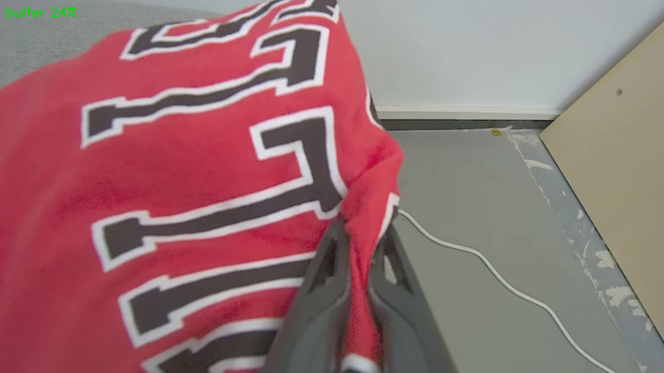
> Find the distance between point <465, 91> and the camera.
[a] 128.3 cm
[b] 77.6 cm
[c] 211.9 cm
[b] 77.6 cm
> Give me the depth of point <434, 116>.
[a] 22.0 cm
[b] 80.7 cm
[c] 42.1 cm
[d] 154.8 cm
[b] 80.7 cm
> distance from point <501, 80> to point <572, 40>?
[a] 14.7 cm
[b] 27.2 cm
[a] 14.7 cm
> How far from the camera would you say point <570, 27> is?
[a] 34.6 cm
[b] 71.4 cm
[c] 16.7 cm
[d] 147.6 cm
[b] 71.4 cm
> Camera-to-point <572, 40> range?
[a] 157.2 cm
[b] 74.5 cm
[b] 74.5 cm
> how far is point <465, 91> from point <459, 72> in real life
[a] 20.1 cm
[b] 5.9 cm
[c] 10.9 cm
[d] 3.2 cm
[b] 5.9 cm
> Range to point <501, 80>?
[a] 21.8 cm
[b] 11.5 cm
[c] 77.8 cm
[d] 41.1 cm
[c] 77.8 cm
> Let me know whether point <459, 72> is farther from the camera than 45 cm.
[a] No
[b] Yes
[b] Yes
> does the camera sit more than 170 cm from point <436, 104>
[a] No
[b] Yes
[a] No
